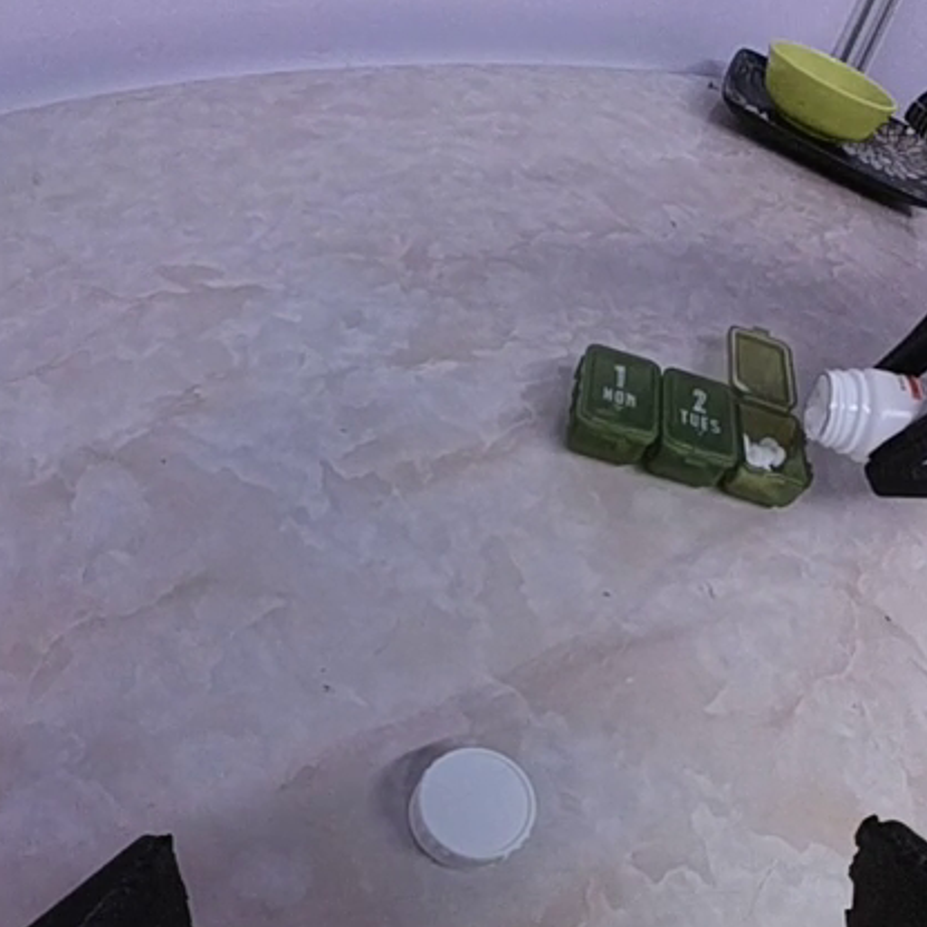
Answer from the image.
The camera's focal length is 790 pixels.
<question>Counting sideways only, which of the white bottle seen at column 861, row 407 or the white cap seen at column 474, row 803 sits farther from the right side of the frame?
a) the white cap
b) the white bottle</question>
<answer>a</answer>
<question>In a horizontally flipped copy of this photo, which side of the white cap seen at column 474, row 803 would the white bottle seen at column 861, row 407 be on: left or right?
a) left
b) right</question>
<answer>a</answer>
